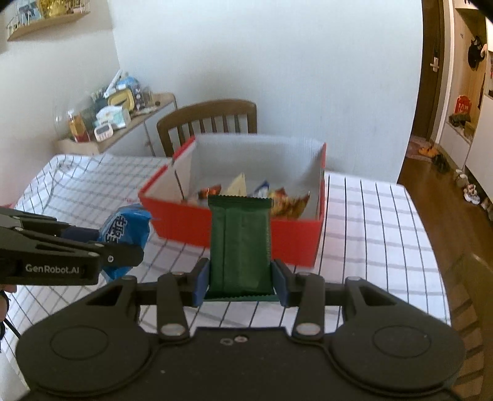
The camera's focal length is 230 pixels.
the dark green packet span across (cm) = 4.0
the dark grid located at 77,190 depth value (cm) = 58.8
